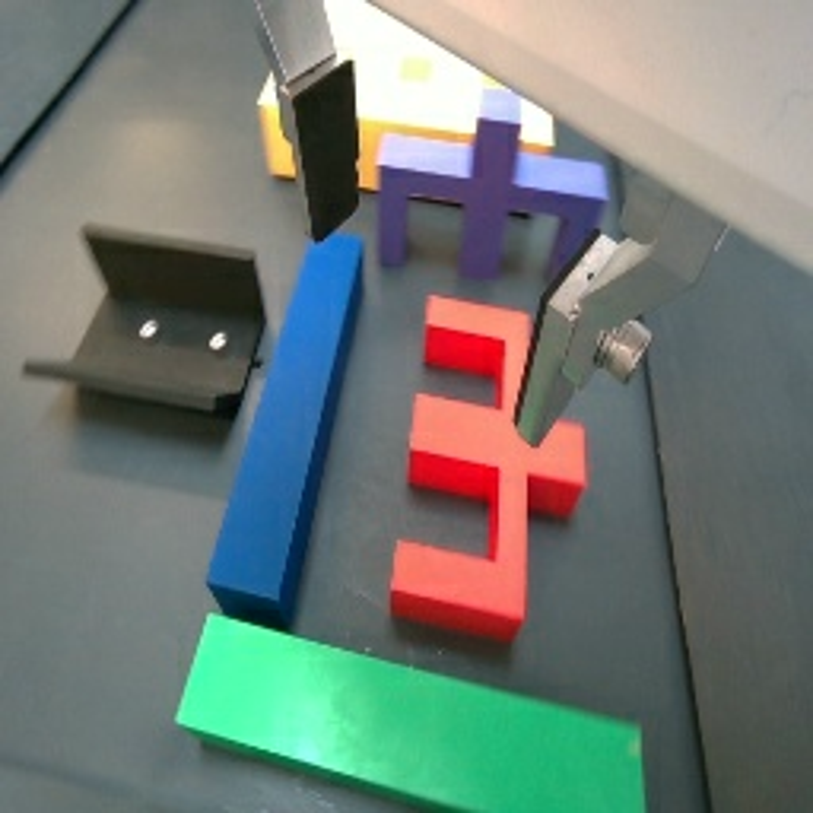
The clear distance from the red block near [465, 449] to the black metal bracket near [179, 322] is 11.2 centimeters.
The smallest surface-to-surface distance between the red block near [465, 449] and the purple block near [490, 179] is 5.0 centimeters.
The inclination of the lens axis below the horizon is 55 deg.
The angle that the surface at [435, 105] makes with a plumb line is 88 deg.
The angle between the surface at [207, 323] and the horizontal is 1 deg.
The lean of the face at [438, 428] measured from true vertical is 89 deg.
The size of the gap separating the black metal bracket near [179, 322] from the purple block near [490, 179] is 9.4 centimeters.
